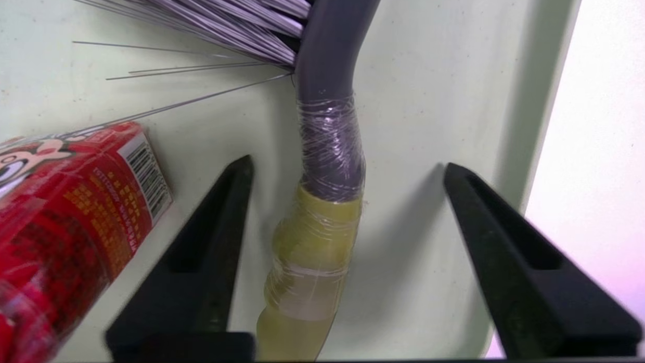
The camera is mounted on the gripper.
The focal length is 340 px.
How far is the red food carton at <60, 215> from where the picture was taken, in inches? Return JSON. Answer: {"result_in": 3.0}
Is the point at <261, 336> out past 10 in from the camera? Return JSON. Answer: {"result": false}
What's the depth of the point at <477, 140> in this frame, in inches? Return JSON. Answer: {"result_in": 4.9}
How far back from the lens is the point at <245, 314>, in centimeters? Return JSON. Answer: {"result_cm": 15.6}
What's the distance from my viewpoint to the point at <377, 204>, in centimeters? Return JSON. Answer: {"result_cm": 13.5}
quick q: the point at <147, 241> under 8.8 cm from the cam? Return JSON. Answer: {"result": false}
